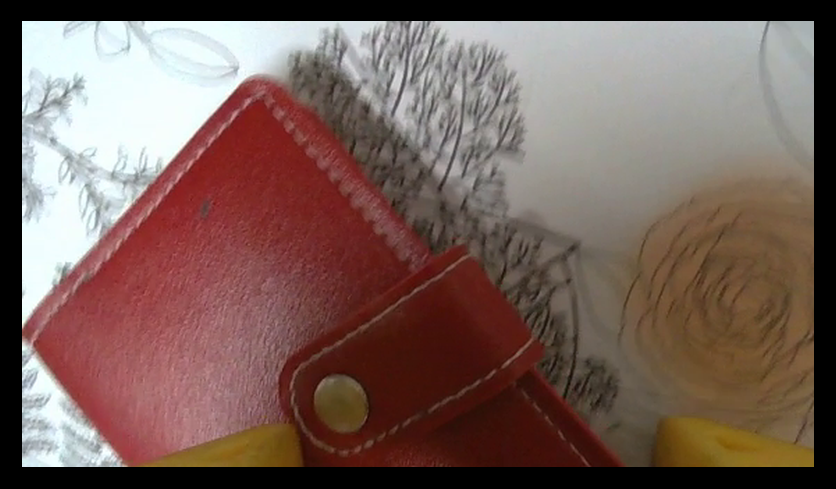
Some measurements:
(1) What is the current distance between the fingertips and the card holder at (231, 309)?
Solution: About 4.9 cm
